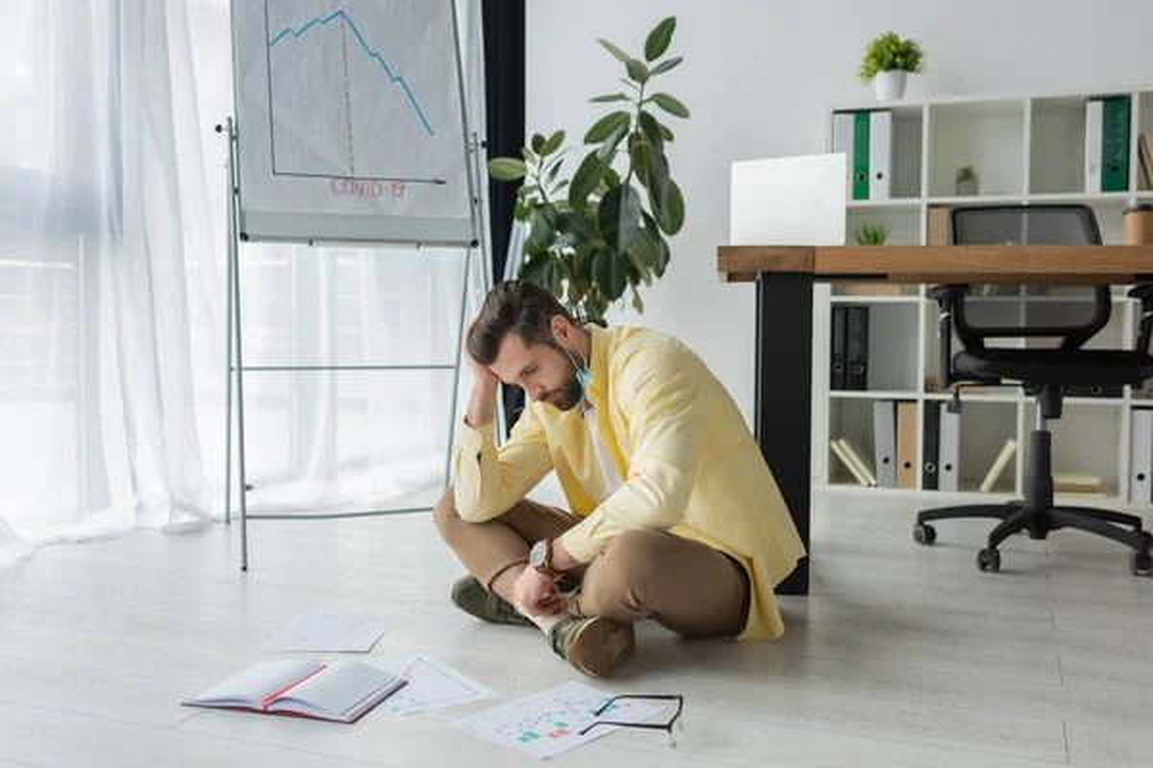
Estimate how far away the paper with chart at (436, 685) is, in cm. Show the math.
Opposite edges: (382, 709), (489, 688)
Actual span: about 18.0 cm
Span in pixels = sqrt((489 - 382)^2 + (709 - 688)^2) = 109 px
Focal length: about 1070 px
Distance from the camera = focal length * actual span / span in pixels = 1070 * 18.0 / 109 = 176.7 cm
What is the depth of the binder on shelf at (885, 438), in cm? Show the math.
Opposite edges: (884, 400), (884, 487)
Actual span: about 31.2 cm
Span in pixels = 487 - 400 = 87 px
Distance from the camera = focal length * actual span / span in pixels = 1070 * 31.2 / 87 = 383.7 cm
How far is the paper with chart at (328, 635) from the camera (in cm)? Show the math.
Opposite edges: (277, 631), (384, 633)
Actual span: about 20.7 cm
Span in pixels = sqrt((384 - 277)^2 + (633 - 631)^2) = 107 px
Distance from the camera = focal length * actual span / span in pixels = 1070 * 20.7 / 107 = 207.0 cm
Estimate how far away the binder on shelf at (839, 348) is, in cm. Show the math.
Opposite edges: (839, 305), (837, 390)
Actual span: about 31.0 cm
Span in pixels = sqrt((839 - 837)^2 + (390 - 305)^2) = 85 px
Distance from the camera = focal length * actual span / span in pixels = 1070 * 31.0 / 85 = 390.2 cm
